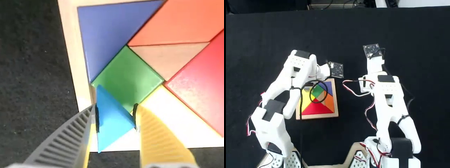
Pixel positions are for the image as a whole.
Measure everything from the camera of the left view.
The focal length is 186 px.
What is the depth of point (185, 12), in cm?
11.3
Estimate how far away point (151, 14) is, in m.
0.115
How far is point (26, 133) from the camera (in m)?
0.160
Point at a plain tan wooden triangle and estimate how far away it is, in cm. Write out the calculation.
Position in the image: (171, 58)
Opposite edges: (169, 44), (171, 77)
Size in the image = sqrt((171 - 169)^2 + (77 - 44)^2) = 33 px
Actual size: about 2.3 cm
Distance from the camera = focal length * actual size / size in the image = 186 * 2.3 / 33 = 13.0 cm
